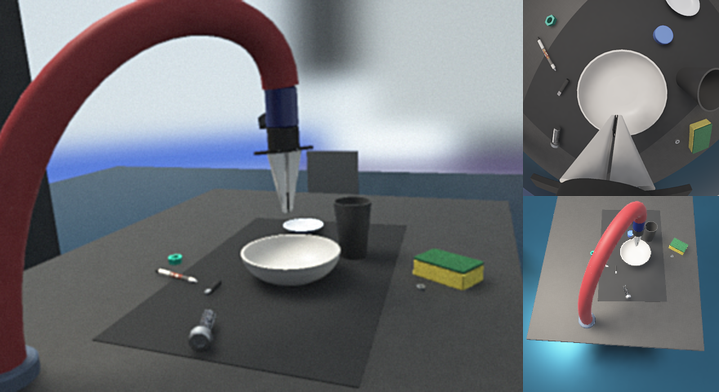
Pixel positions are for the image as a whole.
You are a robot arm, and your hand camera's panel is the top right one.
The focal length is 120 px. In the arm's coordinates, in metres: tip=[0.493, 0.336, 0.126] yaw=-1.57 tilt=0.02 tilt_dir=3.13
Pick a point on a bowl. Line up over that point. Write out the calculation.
Bowl: at (622, 90)
Spot straight below the gripper: (620, 92)
Gap right in the picture: about 0.004 m
Gap up in the picture: about 0.006 m
Picture right, in the arm's axes = (cos(yaw), sin(yaw)) = (cos(-1.57), sin(-1.57)) = (0.001, -1.000)
Picture up, in the arm's axes = (-sin(yaw), cos(yaw)) = (1.000, 0.001)
Move = gap right * picture right + gap up * picture up = 0.004 * (0.001, -1.000) + 0.006 * (1.000, 0.001) = (0.006, -0.004) m
Target = tip + move = (0.493, 0.336) + (0.006, -0.004) = (0.499, 0.332) m
Length of the move = sqrt(0.006^2 + (-0.004)^2) = 0.007 m
Lined up to begin with (within 0.02 m)? 0.007 < 0.02, so yes
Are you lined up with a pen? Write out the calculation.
Pen: at (546, 53)
Spot straight below the gripper: (620, 92)
Gap right in the picture: about -0.186 m
Gap up in the picture: about 0.103 m
Picture right, in the arm's axes = (cos(yaw), sin(yaw)) = (cos(-1.57), sin(-1.57)) = (0.001, -1.000)
Picture up, in the arm's axes = (-sin(yaw), cos(yaw)) = (1.000, 0.001)
Move = gap right * picture right + gap up * picture up = -0.186 * (0.001, -1.000) + 0.103 * (1.000, 0.001) = (0.103, 0.186) m
Target = tip + move = (0.493, 0.336) + (0.103, 0.186) = (0.596, 0.522) m
Length of the move = sqrt(0.103^2 + 0.186^2) = 0.213 m
Lined up (within 0.02 m)? 0.213 >= 0.02, so no
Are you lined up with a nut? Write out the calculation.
Nut: at (677, 141)
Spot straight below the gripper: (620, 92)
Gap right in the picture: about 0.172 m
Gap up in the picture: about -0.152 m
Picture right, in the arm's axes = (cos(yaw), sin(yaw)) = (cos(-1.57), sin(-1.57)) = (0.001, -1.000)
Picture up, in the arm's axes = (-sin(yaw), cos(yaw)) = (1.000, 0.001)
Move = gap right * picture right + gap up * picture up = 0.172 * (0.001, -1.000) + (-0.152) * (1.000, 0.001) = (-0.152, -0.172) m
Target = tip + move = (0.493, 0.336) + (-0.152, -0.172) = (0.341, 0.164) m
Length of the move = sqrt((-0.152)^2 + (-0.172)^2) = 0.230 m
Lined up (within 0.02 m)? 0.230 >= 0.02, so no
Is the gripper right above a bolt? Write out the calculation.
Bolt: at (555, 138)
Spot straight below the gripper: (620, 92)
Gap right in the picture: about -0.191 m
Gap up in the picture: about -0.133 m
Picture right, in the arm's axes = (cos(yaw), sin(yaw)) = (cos(-1.57), sin(-1.57)) = (0.001, -1.000)
Picture up, in the arm's axes = (-sin(yaw), cos(yaw)) = (1.000, 0.001)
Move = gap right * picture right + gap up * picture up = -0.191 * (0.001, -1.000) + (-0.133) * (1.000, 0.001) = (-0.133, 0.191) m
Target = tip + move = (0.493, 0.336) + (-0.133, 0.191) = (0.360, 0.527) m
Length of the move = sqrt((-0.133)^2 + 0.191^2) = 0.233 m
Lined up (within 0.02 m)? 0.233 >= 0.02, so no
